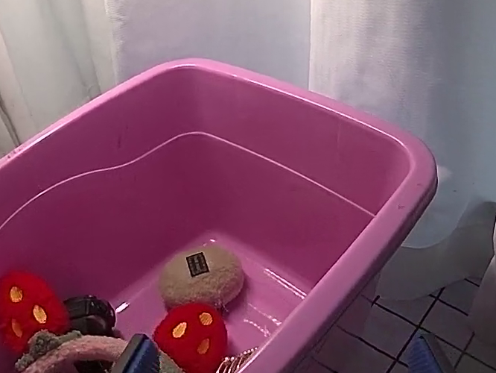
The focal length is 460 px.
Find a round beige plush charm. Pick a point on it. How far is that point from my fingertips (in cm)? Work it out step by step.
Where the fingertips would meet: at (287, 364), depth ~ 12.9 cm
Round beige plush charm: at (208, 275), depth ~ 39.0 cm
Ahead = object depth - fingertip depth = 39.0 - 12.9 = 26.1 cm
Right of the fingertips ~ -6.6 cm
Down from the fingertips ~ -0.4 cm
Straight-line distance = sqrt(ahead**2 + right**2 + down**2) = sqrt(26.1**2 + (-6.6)**2 + (-0.4)**2) = 26.9 cm
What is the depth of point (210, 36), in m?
0.375
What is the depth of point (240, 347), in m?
0.389
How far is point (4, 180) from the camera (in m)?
0.289
